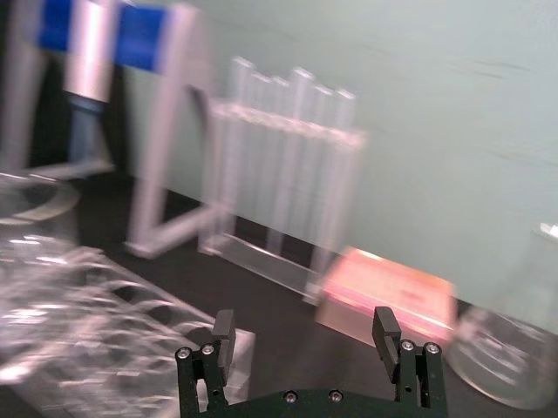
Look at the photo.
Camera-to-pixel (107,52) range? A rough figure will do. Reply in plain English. From the viewpoint of this photo, pixel (107,52) is 40 cm away.
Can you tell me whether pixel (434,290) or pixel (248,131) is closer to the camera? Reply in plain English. Of pixel (434,290) and pixel (248,131), the camera is closer to pixel (434,290).
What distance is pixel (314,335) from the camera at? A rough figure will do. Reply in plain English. Pixel (314,335) is at a depth of 34 cm.
